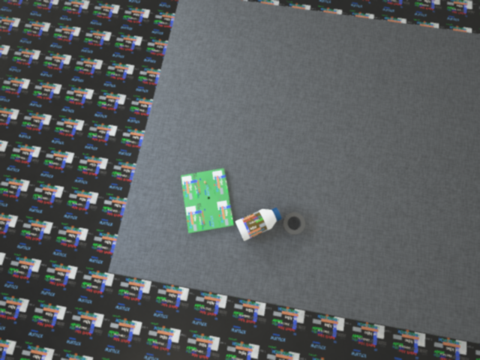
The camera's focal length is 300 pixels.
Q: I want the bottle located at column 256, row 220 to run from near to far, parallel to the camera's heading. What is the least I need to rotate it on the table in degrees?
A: approx. 69 deg
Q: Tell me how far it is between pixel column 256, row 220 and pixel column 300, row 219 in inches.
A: approx. 4 inches
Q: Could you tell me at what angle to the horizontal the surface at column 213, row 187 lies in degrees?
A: approx. 0 deg
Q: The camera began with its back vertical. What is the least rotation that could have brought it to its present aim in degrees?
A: approx. 78 deg
